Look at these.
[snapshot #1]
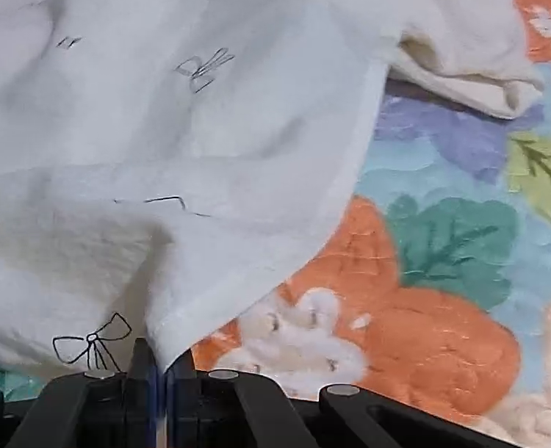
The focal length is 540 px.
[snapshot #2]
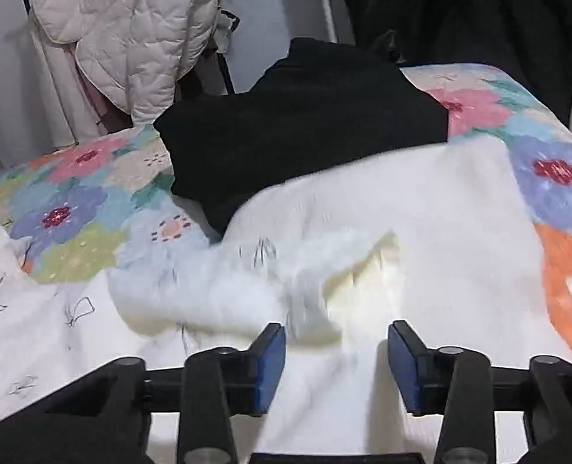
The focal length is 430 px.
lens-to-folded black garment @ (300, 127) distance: 0.345 m.
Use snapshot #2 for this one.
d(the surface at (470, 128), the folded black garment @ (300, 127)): 0.196 m.
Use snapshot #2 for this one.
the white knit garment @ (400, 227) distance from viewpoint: 0.205 m.
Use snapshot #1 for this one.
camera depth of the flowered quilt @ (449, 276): 0.236 m.
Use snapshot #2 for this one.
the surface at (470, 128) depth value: 0.421 m.
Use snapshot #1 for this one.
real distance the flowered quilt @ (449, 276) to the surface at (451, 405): 0.058 m.
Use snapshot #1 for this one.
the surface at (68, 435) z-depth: 0.073 m.
